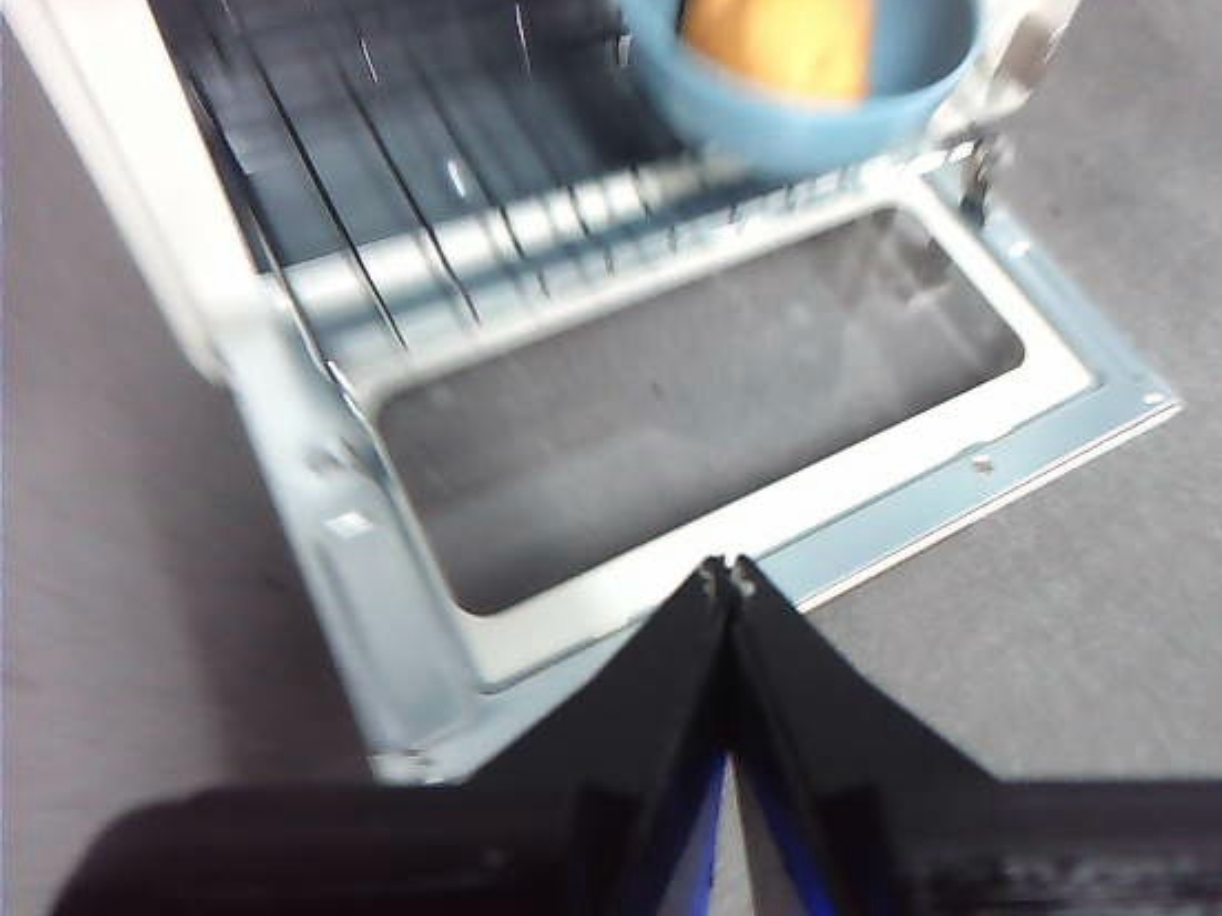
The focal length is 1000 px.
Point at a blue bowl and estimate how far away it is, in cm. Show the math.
Position in the image: (777, 134)
Edges: (624, 17), (976, 17)
Span in pixels = 976 − 624 = 352 px
True span ≈ 12.0 cm
Distance = focal length × true span ÷ span in pixels = 1000 × 12.0 ÷ 352 = 34.1 cm
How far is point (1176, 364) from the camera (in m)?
0.437
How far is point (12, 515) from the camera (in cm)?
32.9
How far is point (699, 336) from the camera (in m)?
0.410
